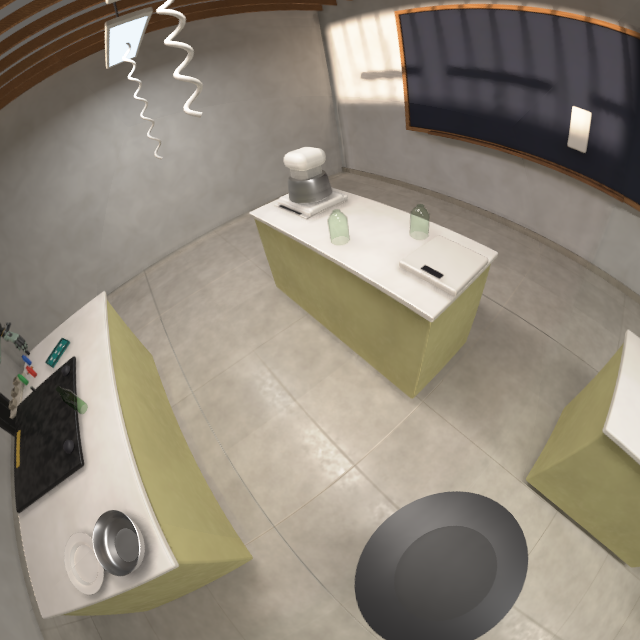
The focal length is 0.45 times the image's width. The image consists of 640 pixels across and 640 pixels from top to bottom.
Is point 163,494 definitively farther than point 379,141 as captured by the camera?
No

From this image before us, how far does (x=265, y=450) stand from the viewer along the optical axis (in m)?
1.654

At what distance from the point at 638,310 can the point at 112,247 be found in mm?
6565

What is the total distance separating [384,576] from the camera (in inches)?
19.65

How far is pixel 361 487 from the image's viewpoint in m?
1.415

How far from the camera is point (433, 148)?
317.0cm

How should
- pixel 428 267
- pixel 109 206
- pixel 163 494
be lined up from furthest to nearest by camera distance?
pixel 109 206, pixel 428 267, pixel 163 494

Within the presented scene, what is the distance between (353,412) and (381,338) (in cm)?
53.9

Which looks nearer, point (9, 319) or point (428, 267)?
point (428, 267)

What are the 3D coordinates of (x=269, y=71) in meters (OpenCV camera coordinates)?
(-0.741, -3.648, 3.015)

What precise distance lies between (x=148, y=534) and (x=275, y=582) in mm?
902

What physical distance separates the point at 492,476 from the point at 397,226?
1.608 meters

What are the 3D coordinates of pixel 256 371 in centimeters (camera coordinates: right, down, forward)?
(-47.9, 38.9, 209.1)

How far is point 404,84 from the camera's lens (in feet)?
8.609

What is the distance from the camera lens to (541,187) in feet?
7.502

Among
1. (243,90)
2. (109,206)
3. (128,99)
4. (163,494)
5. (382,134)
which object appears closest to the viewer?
(163,494)

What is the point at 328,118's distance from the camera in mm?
4066

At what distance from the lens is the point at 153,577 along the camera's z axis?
530mm

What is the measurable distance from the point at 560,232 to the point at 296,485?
12.002 ft

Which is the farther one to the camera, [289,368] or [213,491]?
[289,368]

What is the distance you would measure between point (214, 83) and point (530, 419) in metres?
4.925

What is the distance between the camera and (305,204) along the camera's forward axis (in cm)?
183.5

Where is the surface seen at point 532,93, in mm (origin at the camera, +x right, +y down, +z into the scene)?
(2084, -2221, 1589)
